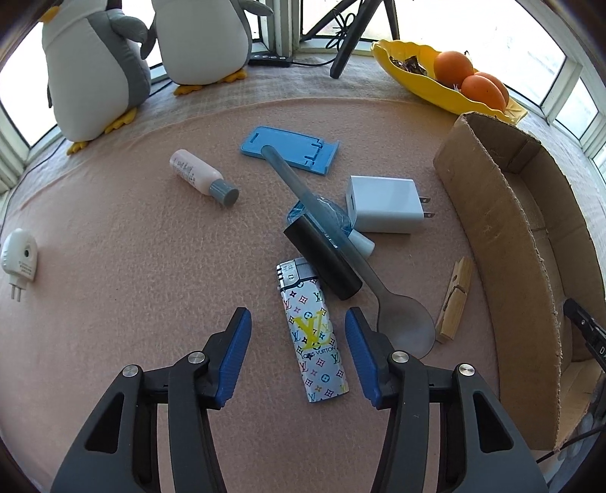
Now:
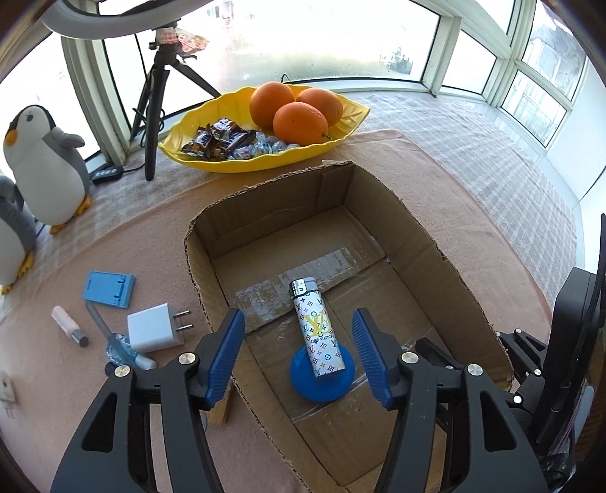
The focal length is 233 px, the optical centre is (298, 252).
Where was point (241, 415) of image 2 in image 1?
[461, 333]
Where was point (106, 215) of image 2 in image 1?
[277, 89]
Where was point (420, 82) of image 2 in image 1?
[540, 107]
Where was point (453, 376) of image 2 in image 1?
on the gripper
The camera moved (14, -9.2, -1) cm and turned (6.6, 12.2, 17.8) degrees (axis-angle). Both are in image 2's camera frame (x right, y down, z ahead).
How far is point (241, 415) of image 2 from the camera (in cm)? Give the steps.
Same point in image 1: (461, 333)
Lens distortion: too large to triangulate
Depth by eye: about 14.7 cm
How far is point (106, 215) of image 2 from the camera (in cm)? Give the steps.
Same point in image 1: (277, 89)
Lens distortion: too large to triangulate
Depth by eye: about 24.0 cm
